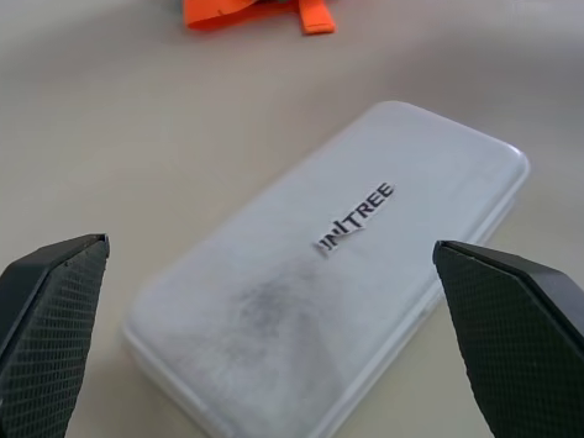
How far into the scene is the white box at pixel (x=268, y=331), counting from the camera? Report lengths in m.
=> 0.147
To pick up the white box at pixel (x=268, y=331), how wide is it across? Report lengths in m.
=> 0.072
